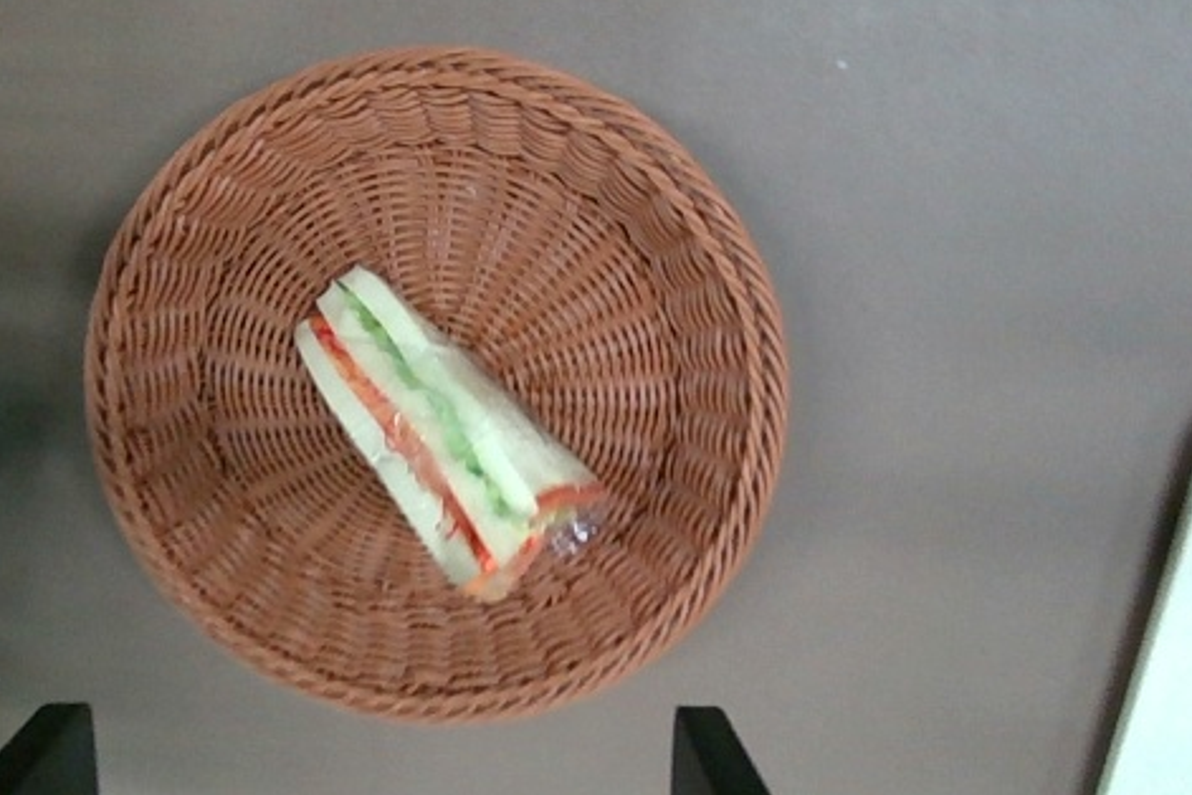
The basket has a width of 29.1cm.
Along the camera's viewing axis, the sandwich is 36.8cm out.
